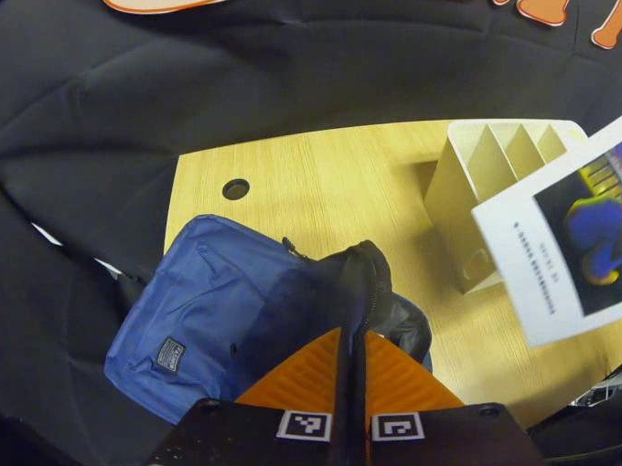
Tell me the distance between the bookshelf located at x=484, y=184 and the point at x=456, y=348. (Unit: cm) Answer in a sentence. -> The distance is about 31.9 centimeters.
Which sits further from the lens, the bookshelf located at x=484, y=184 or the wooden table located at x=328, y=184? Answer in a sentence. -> The wooden table is further.
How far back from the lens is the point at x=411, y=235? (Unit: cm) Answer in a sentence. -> The camera is 50.8 centimeters from the point at x=411, y=235.
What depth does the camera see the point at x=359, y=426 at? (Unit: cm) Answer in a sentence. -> I'd estimate 7.2 centimeters.
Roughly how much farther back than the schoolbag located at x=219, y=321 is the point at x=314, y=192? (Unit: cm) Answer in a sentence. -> I'd say 23.2 centimeters.
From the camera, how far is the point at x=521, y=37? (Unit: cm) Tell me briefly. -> Around 33.9 centimeters.
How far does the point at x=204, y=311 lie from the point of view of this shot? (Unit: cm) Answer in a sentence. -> It's about 34.9 centimeters away.
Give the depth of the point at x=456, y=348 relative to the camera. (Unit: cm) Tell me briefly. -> Around 38.7 centimeters.
